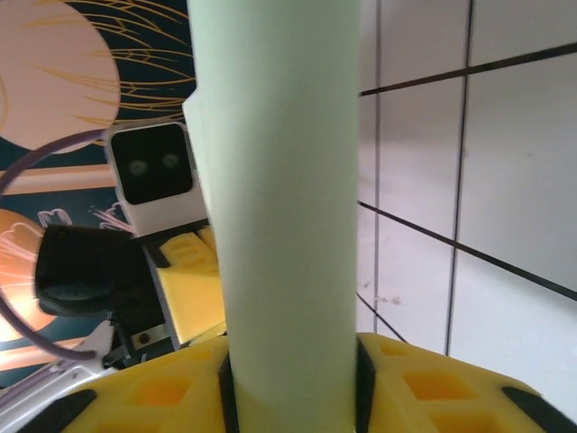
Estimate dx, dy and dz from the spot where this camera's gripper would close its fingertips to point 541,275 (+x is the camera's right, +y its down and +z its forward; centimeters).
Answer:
(11.6, -0.9, 7.2)

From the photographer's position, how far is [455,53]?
20.0 cm

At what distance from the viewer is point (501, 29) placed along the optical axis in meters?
0.170

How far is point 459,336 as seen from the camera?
0.741 ft

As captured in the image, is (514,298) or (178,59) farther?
(178,59)

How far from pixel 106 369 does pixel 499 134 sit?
0.343 meters

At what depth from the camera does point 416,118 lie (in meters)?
0.242

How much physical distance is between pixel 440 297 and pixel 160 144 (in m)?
0.203

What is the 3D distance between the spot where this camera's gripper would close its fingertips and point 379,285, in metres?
0.248

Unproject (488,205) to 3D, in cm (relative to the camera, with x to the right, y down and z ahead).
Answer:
(10.8, -0.8, 19.1)

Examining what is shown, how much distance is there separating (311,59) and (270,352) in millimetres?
51

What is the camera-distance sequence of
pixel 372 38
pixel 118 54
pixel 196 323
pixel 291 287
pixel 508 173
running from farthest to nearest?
pixel 118 54, pixel 372 38, pixel 508 173, pixel 196 323, pixel 291 287

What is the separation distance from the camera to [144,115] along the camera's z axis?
2.166ft

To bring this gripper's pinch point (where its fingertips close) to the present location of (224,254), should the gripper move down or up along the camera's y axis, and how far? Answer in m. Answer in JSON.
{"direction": "up", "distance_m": 0.028}

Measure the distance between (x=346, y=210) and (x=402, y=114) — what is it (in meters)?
0.220

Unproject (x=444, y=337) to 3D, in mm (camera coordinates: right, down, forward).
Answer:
(106, 80, 241)

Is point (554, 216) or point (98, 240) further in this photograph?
point (98, 240)

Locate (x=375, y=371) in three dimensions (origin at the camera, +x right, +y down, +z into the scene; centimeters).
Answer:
(1.7, 3.0, 7.1)

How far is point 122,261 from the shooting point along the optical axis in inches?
7.68

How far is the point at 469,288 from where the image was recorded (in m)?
0.212

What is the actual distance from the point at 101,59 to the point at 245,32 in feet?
2.314

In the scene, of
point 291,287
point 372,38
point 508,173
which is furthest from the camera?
point 372,38

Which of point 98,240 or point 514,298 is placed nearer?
point 514,298

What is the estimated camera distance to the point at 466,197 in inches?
8.09

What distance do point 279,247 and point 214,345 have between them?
3.5cm

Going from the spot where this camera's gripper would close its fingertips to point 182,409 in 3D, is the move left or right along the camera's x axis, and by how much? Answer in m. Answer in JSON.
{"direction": "left", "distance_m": 0.020}

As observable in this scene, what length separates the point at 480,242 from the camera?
199mm
